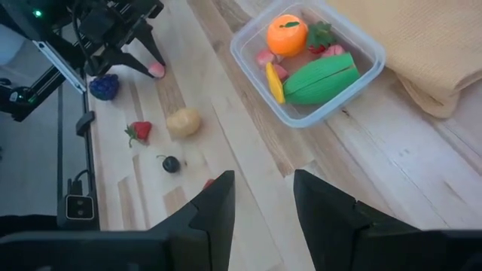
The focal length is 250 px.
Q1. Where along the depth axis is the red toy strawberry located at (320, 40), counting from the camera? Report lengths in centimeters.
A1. Approx. 29.3 cm

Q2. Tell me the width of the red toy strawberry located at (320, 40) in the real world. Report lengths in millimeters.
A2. Approx. 29 mm

